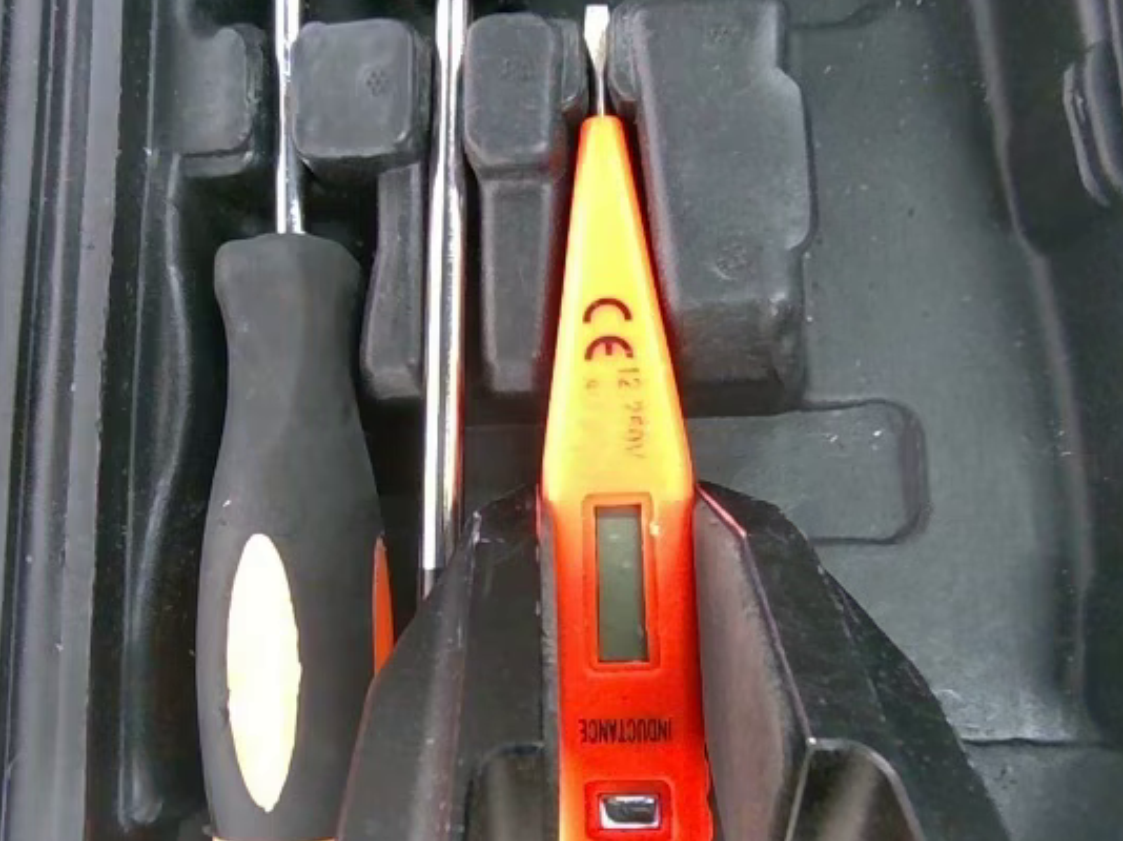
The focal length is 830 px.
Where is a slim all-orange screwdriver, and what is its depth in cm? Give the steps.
Location: (613, 413)
Edge pixels: (547, 533), (690, 528)
Size in the image = √((690 − 547)² + (533 − 528)²) = 143 px
Real size ≈ 1.6 cm
Distance from the camera = focal length × real size / size in the image = 830 × 1.6 / 143 = 9.3 cm
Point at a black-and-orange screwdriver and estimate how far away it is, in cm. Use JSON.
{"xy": [287, 636], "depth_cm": 9.4}
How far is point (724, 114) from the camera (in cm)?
10.1
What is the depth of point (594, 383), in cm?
9.4
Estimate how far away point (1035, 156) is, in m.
0.107
